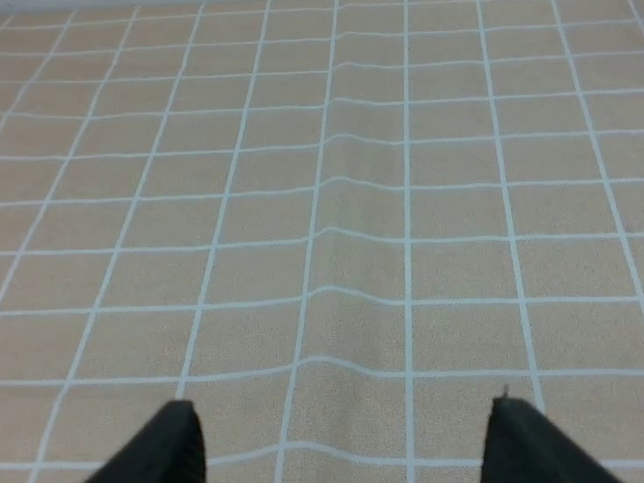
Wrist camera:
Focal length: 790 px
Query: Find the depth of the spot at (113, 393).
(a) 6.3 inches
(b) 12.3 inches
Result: (b)
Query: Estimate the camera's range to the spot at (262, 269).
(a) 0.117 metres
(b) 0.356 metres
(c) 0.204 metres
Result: (b)
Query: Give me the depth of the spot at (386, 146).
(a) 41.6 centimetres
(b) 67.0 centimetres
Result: (a)
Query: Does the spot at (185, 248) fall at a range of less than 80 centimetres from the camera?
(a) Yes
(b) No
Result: (a)
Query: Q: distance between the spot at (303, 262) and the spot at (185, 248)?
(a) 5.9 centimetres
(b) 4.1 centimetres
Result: (a)
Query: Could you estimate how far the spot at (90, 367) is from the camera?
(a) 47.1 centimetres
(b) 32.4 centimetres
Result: (b)
